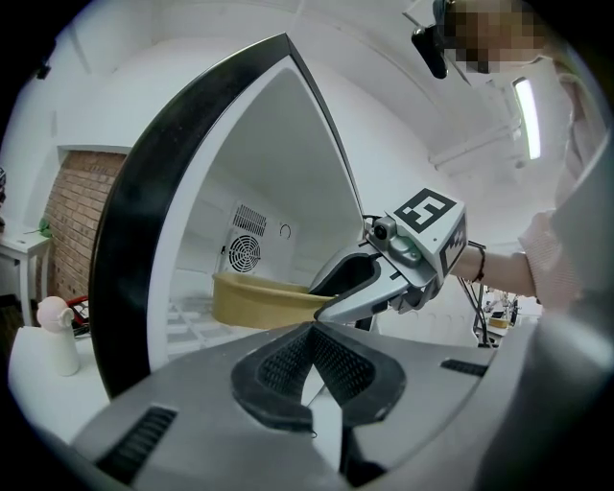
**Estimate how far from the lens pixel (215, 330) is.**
About 11.5 cm

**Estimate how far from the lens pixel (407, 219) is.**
About 13.4 cm

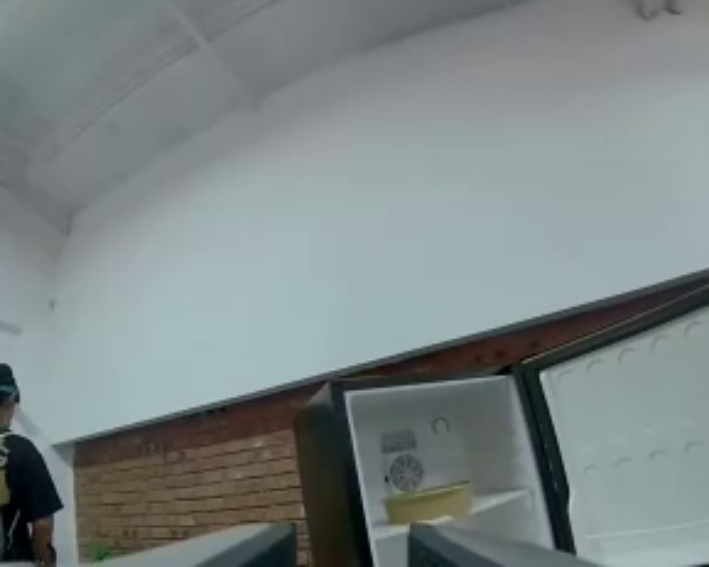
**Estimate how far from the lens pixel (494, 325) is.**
About 116.7 cm

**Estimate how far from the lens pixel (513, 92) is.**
About 150.3 cm

